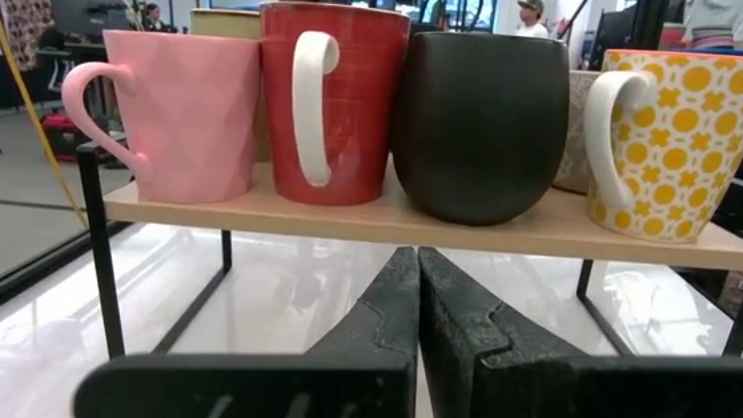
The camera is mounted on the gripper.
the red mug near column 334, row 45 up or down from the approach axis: up
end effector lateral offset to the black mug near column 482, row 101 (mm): 45 to the right
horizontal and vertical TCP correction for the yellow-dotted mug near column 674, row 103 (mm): 151 to the right, then 25 up
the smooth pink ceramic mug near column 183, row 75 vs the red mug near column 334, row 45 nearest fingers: red mug
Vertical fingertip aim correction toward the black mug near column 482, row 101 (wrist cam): up
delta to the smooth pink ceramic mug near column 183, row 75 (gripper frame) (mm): 121 to the left, then 38 up, then 157 forward
